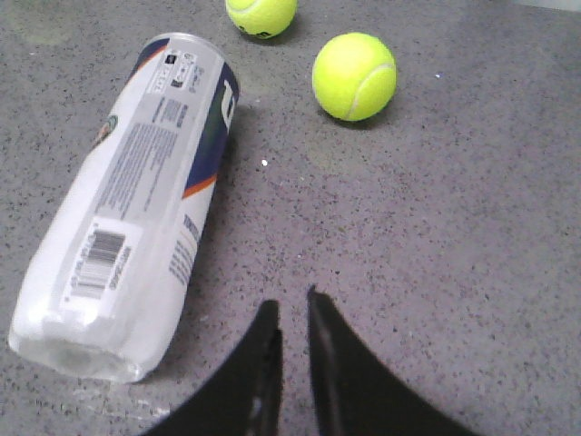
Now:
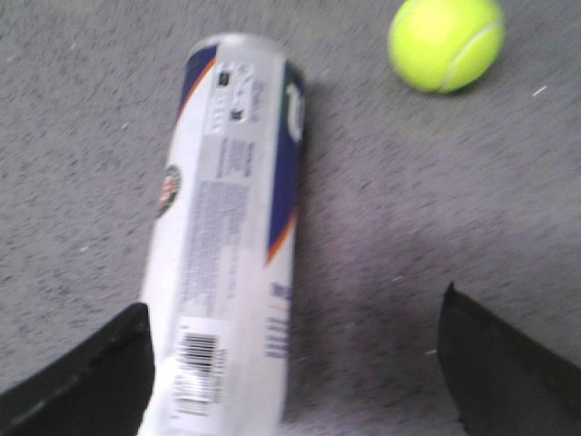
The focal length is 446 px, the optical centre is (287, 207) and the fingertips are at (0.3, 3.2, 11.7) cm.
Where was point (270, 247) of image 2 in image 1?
[189, 187]
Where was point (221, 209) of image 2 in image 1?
[149, 144]
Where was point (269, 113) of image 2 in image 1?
[205, 90]
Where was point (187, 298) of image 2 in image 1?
[103, 203]
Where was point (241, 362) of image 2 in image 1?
[143, 263]
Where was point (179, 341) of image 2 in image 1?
[88, 235]
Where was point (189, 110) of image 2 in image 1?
[136, 77]
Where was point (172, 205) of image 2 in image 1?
[104, 141]
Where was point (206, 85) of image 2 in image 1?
[155, 62]
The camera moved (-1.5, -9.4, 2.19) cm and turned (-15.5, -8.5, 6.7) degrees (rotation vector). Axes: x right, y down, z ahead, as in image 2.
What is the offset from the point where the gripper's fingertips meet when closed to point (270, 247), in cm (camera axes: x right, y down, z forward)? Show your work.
Match in image 1: (189, 187)
Lens distortion: small
Without the rotation = (189, 187) rotated by (15.5, 8.5, -6.7) degrees = (245, 72)
Shift in y = 72 - 247 = -175 px
Pixels from centre = 72 - 207 = -135 px
Depth = (focal length · move down - pixels from centre · move ahead) / shift = (446 · (-9.4) - (-135) · 2.19) / (-175) = (-4192.4 - (-295.65)) / (-175) = -3896.75 / (-175) = 22.3 cm
Right of the camera = (x - centre x) · depth / focal length = (270 - 287) · 22.3 / 446 = -0.9 cm
Down from the camera = (y - centre y) · depth / focal length = (247 - 207) · 22.3 / 446 = 2.0 cm
From the fingertips = (right, down, depth) - fingertips = (-0.9, 2.0, 22.3) - (0.3, 3.2, 11.7) = (-1.2, -1.2, 10.6) cm
Between the fingers? no
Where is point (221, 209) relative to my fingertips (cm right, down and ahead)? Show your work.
Match in image 1: (149, 144)
Lens distortion: small
Without the rotation = (149, 144) rotated by (15.5, 8.5, -6.7) degrees = (198, 32)
Shift in y = 32 - 209 = -177 px
Pixels from centre = 32 - 207 = -175 px
Depth = (focal length · move down - pixels from centre · move ahead) / shift = (446 · (-9.4) - (-175) · 2.19) / (-177) = (-4192.4 - (-383.25)) / (-177) = -3809.15 / (-177) = 21.5 cm
Right of the camera = (x - centre x) · depth / focal length = (221 - 287) · 21.5 / 446 = -3.2 cm
Down from the camera = (y - centre y) · depth / focal length = (209 - 207) · 21.5 / 446 = 0.1 cm
From the fingertips = (right, down, depth) - fingertips = (-3.2, 0.1, 21.5) - (0.3, 3.2, 11.7) = (-3.5, -3.1, 9.8) cm
Between the fingers? no
